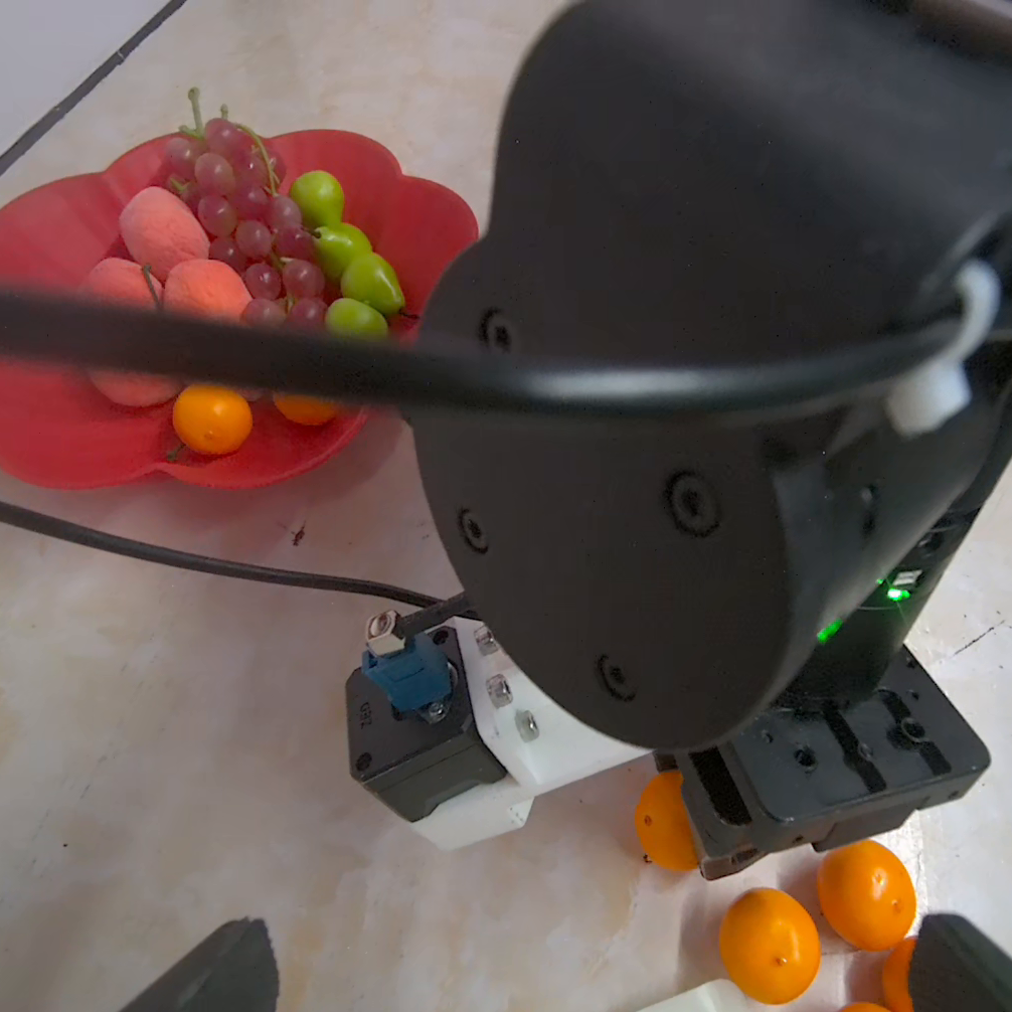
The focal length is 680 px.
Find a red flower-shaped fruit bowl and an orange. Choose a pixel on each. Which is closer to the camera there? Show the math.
Red flower-shaped fruit bowl: pixel (69, 442), depth ~ 30.3 cm
Orange: pixel (768, 937), depth ~ 21.9 cm
Comparison: 21.9 < 30.3
Closer to the camera: orange
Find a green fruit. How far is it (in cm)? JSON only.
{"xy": [371, 283], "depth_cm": 36.2}
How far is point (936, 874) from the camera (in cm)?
25.9
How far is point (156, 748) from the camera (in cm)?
26.7
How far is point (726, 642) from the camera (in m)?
0.067
